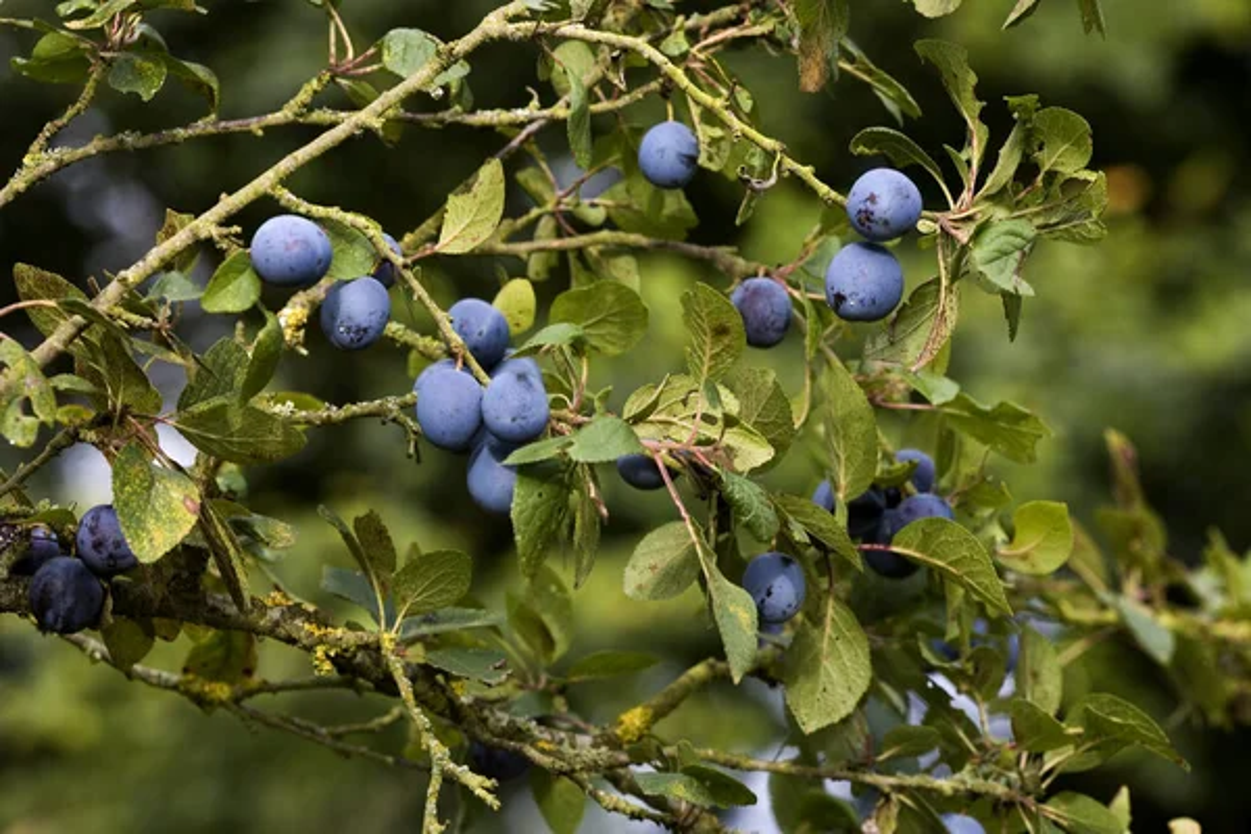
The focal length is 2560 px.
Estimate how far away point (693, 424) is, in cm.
39.5
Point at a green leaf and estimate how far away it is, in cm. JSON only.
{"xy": [847, 432], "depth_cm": 44.1}
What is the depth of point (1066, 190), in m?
0.398
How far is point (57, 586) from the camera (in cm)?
40.2
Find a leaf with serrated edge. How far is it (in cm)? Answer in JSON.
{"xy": [953, 557], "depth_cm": 43.5}
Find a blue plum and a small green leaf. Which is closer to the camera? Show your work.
Blue plum: pixel (516, 401), depth ≈ 38.5 cm
Small green leaf: pixel (826, 666), depth ≈ 44.1 cm
Compare the depths: 38.5 < 44.1
Closer: blue plum
